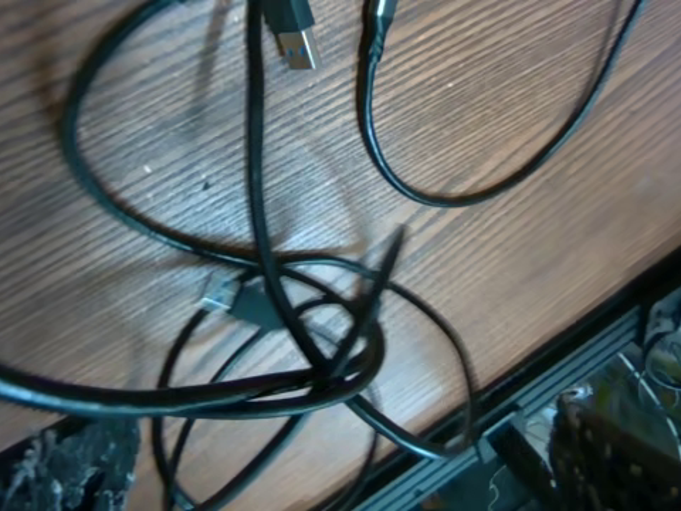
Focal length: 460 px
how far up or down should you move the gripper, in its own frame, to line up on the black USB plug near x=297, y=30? Up 72 mm
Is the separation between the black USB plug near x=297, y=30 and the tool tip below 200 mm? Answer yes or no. Yes
